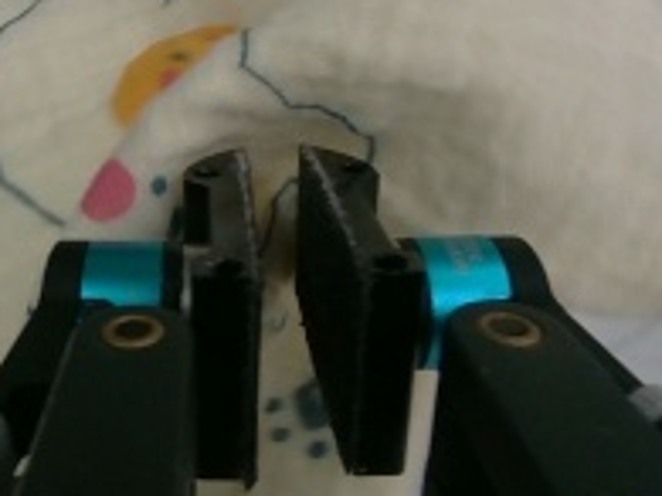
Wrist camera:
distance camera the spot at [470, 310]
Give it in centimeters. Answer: 7.4 centimeters
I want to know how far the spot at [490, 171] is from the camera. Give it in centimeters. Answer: 10.2 centimeters
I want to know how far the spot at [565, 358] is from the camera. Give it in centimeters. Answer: 6.7 centimeters
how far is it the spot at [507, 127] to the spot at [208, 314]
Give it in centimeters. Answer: 4.8 centimeters
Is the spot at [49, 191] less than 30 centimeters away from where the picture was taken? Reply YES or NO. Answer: YES
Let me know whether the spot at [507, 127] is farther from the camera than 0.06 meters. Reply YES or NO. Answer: YES
